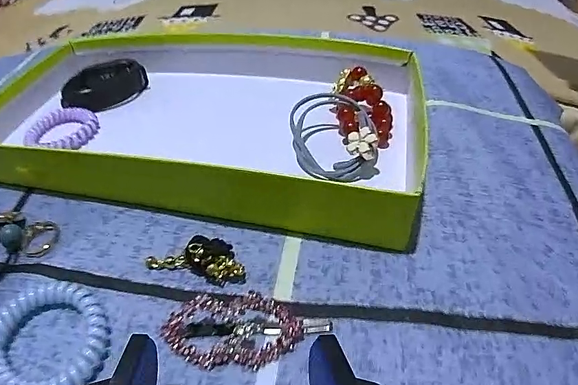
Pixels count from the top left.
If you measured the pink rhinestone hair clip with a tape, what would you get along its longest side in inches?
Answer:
2.5
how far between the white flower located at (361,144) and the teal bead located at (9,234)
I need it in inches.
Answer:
7.1
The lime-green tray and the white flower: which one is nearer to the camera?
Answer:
lime-green tray
